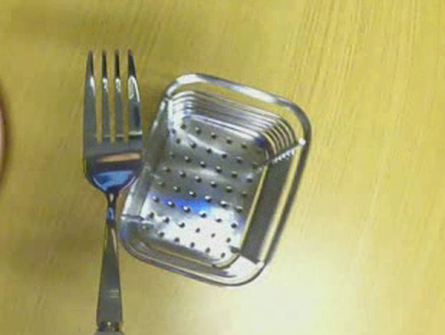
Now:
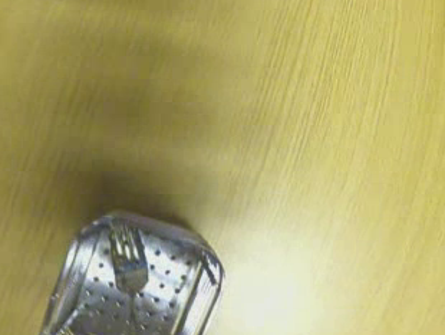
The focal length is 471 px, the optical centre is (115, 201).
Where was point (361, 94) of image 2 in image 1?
[393, 27]
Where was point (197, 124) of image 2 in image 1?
[247, 55]
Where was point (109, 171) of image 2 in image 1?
hidden
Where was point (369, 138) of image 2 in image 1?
[405, 65]
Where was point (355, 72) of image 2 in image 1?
[385, 10]
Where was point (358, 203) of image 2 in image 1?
[402, 121]
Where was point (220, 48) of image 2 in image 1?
out of view
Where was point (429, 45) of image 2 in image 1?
out of view
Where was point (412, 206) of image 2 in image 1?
out of view
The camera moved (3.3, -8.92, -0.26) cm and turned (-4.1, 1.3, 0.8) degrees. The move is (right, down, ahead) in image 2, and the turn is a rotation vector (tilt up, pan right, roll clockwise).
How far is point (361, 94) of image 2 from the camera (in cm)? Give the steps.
In image 1: (393, 27)
Lens distortion: too large to triangulate
Estimated depth ~ 28.3 cm
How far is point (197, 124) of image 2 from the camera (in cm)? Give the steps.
In image 1: (247, 55)
Lens distortion: too large to triangulate
Estimated depth ~ 30.1 cm
